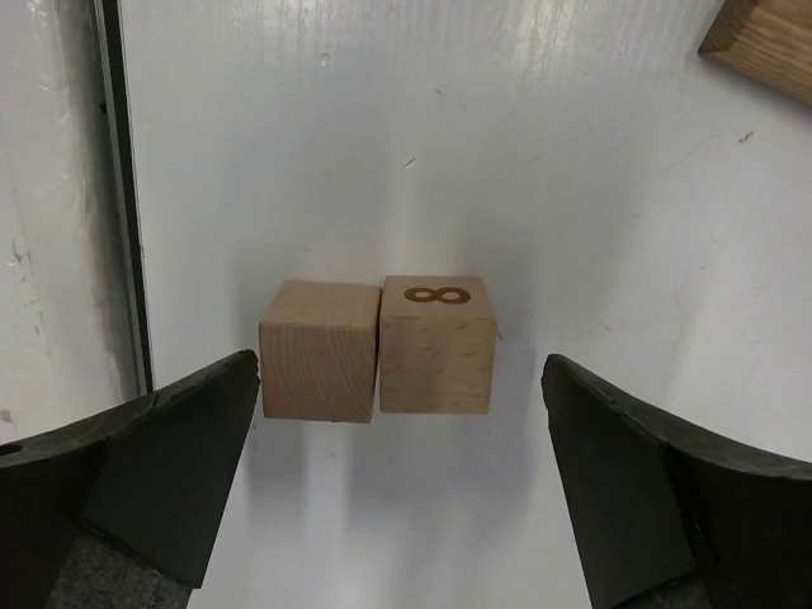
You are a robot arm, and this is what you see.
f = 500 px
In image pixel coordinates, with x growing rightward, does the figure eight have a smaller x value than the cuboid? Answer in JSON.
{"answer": "yes"}
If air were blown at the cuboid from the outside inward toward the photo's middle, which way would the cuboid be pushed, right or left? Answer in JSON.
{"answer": "left"}
